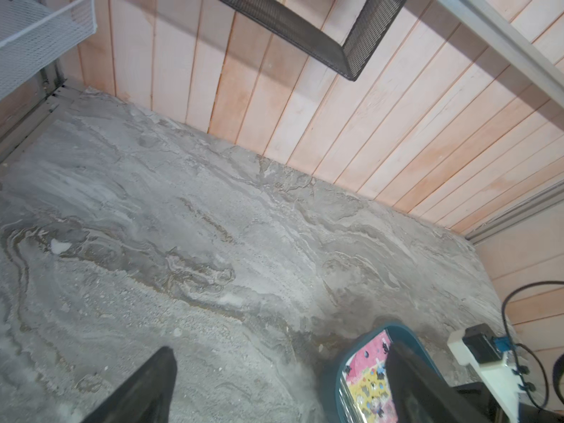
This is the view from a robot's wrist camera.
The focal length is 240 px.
How far in front of the tool tip does the box located at (333, 385) sit along the tool axis, ignoring sideways offset, in meters?
Answer:
0.115 m
What up/down adjustment of the end effector, in its own frame, centers it on the box located at (333, 385), in meters?
Answer:
0.220 m down
Should the hand be moved left or right to match up with the box located at (333, 385)?
Answer:
right
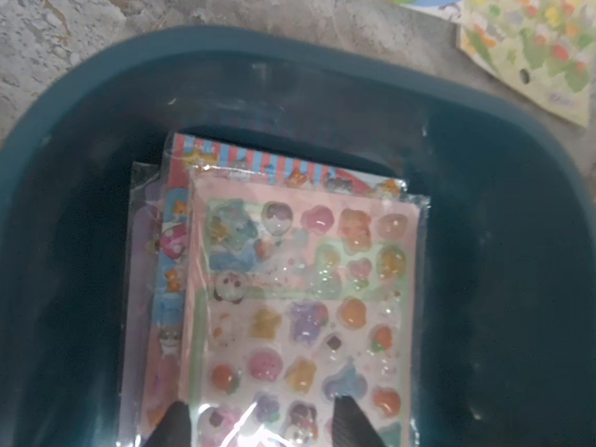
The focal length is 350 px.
How far in front of the tool tip does the top pink glossy sticker sheet located at (304, 306) sit along the tool axis, ignoring sideways offset, in meters?
Answer:
0.031 m
What up/down adjustment of the end effector, in its own frame, centers it on the top pink glossy sticker sheet located at (304, 306), in meters?
Answer:
0.009 m up
Should the hand be moved left or right to match up with the top pink glossy sticker sheet located at (304, 306)?
Answer:
right
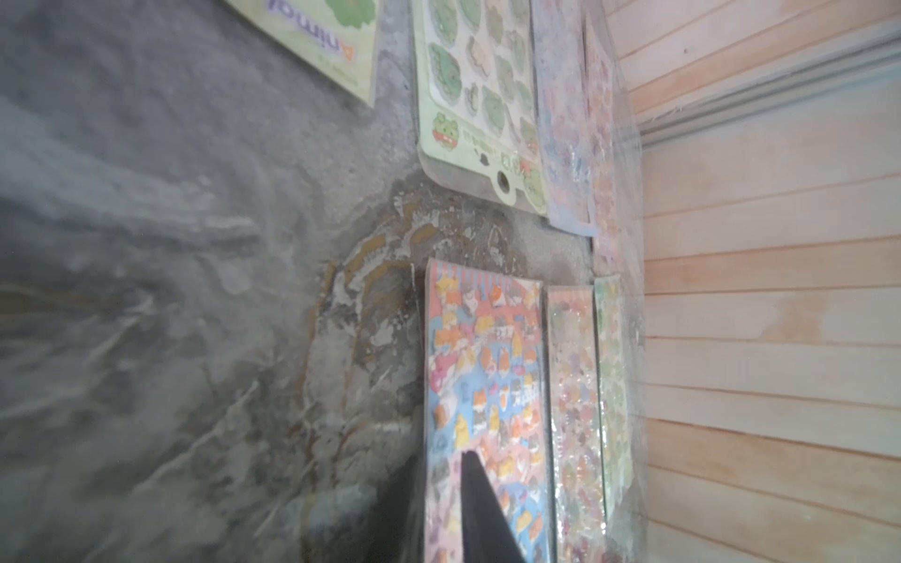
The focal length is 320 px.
How far in front of the tool tip does the stickers located at (483, 390) sit along the tool axis, ignoring sideways offset, in meters?
Answer:
0.033 m
Should the hand be moved left or right to match up with the stickers located at (483, 390)?
Answer:
right
